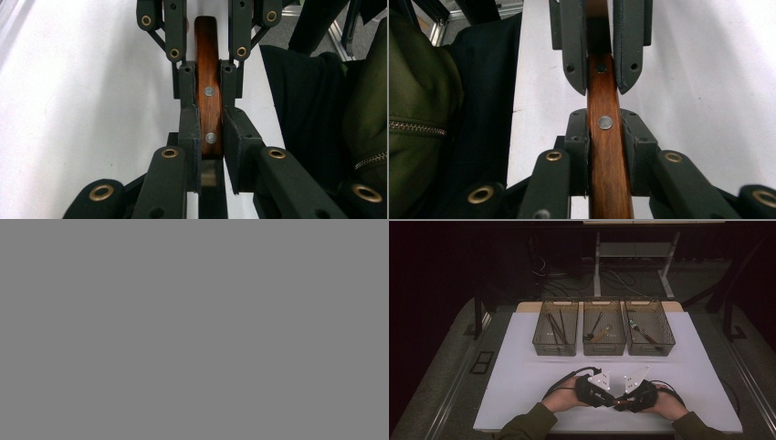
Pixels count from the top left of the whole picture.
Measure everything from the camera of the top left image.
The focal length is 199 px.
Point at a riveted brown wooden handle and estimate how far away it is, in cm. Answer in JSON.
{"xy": [208, 107], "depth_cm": 9.7}
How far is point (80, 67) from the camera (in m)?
0.177
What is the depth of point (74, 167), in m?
0.140
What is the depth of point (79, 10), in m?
0.207
